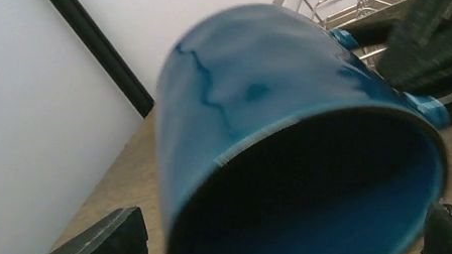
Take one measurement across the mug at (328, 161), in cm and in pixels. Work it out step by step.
Actual span: about 8.5 cm
Edges: (158, 161), (446, 161)
Apparent span = 446 - 158 = 288 px
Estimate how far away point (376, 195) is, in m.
0.145
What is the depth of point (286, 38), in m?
0.125
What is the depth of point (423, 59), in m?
0.124
